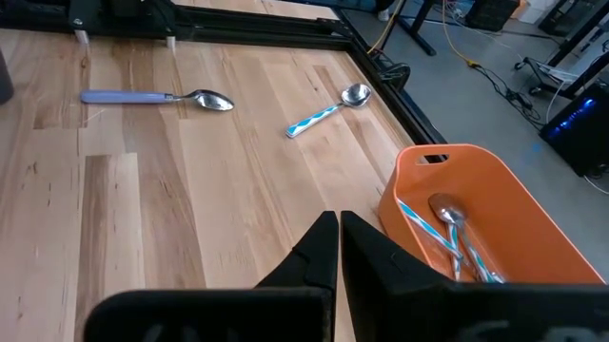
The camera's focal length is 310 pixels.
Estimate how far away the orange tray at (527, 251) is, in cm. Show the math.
Actual size ~ 12.6 cm
Opposite edges: (489, 269), (497, 157)
Apparent size = sqrt((497 - 489)**2 + (269 - 157)**2) = 112 px
Depth = focal length * actual size / apparent size = 310 * 12.6 / 112 = 34.9 cm
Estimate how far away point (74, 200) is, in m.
0.27
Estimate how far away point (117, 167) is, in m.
0.30
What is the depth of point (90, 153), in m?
0.30
